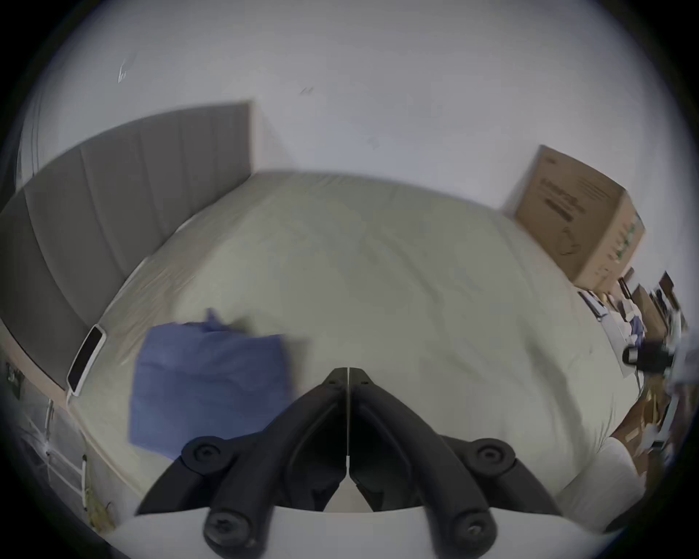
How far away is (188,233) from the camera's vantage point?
447 mm

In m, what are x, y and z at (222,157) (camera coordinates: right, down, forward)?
(-0.475, -0.461, 0.590)

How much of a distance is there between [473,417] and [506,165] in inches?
46.53

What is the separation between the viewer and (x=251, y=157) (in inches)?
31.85

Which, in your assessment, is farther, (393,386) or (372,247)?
(372,247)

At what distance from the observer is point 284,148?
84.1 cm

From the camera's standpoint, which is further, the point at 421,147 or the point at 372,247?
the point at 421,147

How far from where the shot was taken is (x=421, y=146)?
2.635ft

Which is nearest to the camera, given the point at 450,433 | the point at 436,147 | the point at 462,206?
the point at 450,433

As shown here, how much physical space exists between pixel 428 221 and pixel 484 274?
28.1 centimetres

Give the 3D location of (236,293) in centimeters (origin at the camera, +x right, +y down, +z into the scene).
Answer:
(-19.7, 2.2, 32.4)

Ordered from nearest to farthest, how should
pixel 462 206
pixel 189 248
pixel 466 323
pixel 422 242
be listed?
pixel 466 323 → pixel 189 248 → pixel 422 242 → pixel 462 206

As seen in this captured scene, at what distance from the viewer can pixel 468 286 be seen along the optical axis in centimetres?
41.9

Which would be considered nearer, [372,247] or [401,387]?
[401,387]

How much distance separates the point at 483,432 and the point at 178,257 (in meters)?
0.659

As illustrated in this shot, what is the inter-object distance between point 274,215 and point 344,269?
297 millimetres

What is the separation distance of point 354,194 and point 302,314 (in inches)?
23.20

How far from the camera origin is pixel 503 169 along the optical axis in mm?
794

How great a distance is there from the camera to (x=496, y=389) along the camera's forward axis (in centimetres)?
24.1

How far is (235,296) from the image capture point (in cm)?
31.9

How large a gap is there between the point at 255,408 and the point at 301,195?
66.8 centimetres

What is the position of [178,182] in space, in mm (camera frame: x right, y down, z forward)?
(-493, -283, 415)

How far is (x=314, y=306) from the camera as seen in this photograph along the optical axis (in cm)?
32.7
